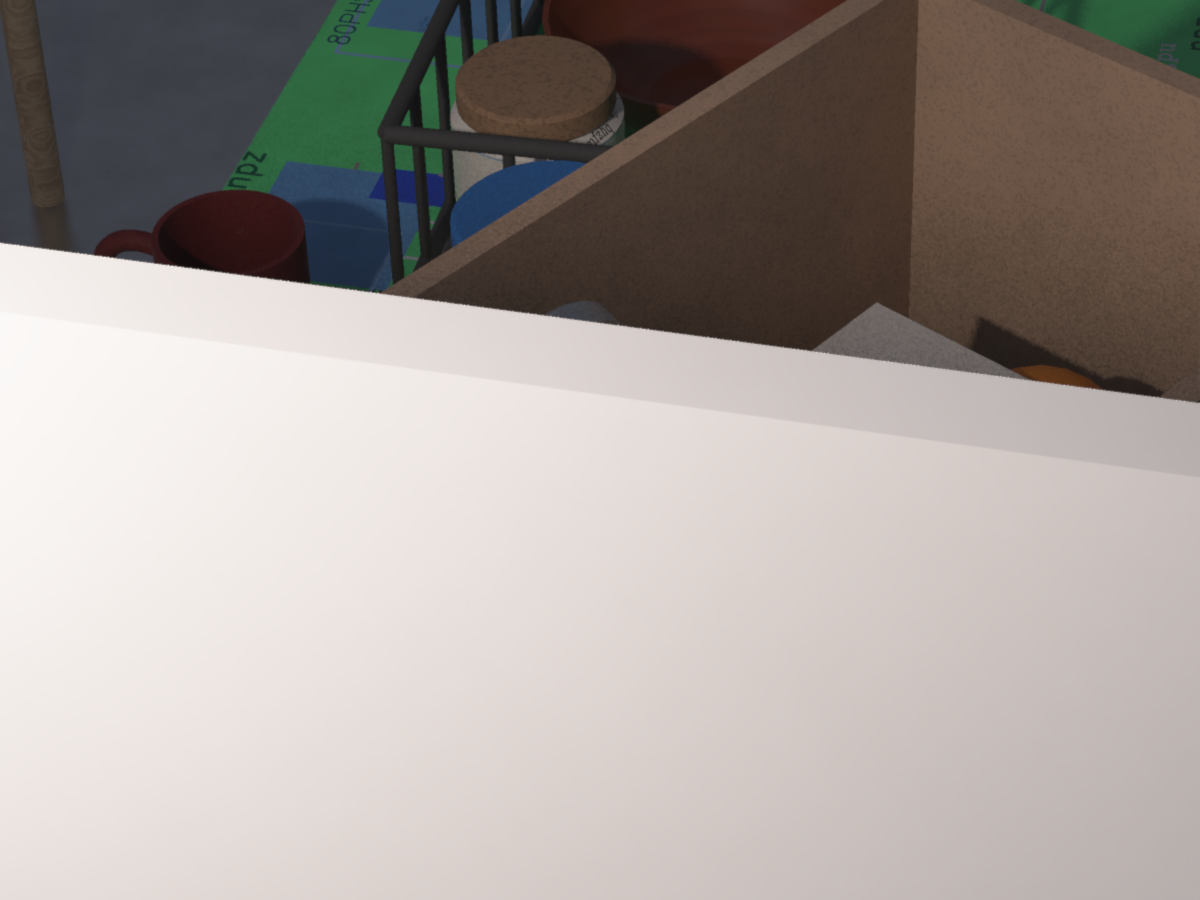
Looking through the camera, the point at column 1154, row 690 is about 24.0 inches away.
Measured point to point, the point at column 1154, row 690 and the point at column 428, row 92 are 46.9 inches apart.
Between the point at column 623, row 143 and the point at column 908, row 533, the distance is 29.1 inches.
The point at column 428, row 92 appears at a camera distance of 69.5 inches.
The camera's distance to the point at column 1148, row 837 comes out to 24.9 inches.
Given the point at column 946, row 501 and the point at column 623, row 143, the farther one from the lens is the point at column 623, row 143.
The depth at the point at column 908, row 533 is 23.7 inches.
